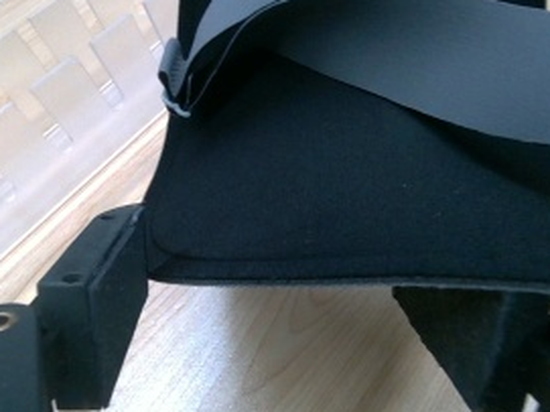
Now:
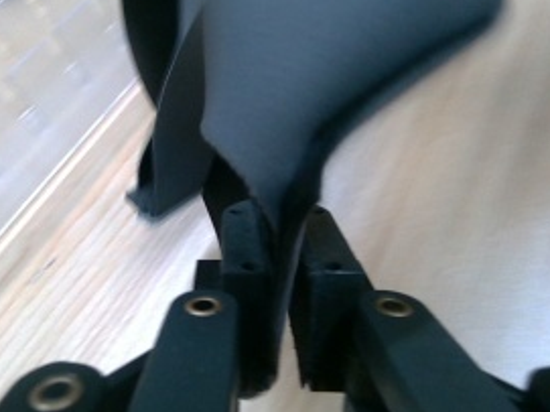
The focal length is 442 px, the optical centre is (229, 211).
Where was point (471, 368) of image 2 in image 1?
on the gripper
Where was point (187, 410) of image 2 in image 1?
on the gripper
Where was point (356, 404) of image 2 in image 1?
on the gripper
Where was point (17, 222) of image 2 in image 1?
[79, 194]
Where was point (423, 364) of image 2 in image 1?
on the gripper
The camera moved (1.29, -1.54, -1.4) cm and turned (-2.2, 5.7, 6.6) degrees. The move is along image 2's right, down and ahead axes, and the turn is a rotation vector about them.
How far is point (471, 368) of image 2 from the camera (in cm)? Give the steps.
Match in image 1: it moves with the camera, so can't triangulate
Depth ≈ 5.9 cm
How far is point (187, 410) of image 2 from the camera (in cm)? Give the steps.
Match in image 1: it moves with the camera, so can't triangulate
Depth ≈ 5.2 cm
